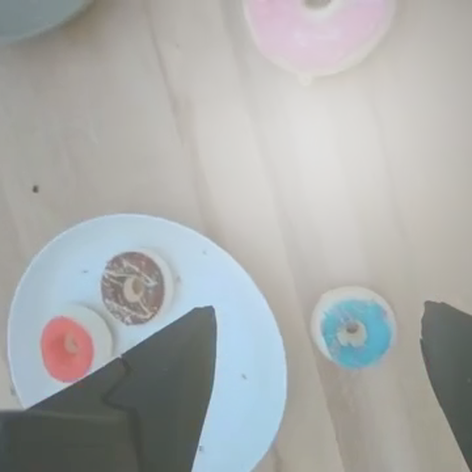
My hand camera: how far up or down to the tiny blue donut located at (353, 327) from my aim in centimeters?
down 7.7
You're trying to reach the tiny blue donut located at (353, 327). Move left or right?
right
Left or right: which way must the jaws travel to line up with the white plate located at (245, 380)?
left
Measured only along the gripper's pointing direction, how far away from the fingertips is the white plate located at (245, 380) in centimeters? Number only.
13.0
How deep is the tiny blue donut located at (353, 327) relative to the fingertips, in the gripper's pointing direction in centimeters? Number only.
12.0
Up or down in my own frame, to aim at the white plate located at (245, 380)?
down
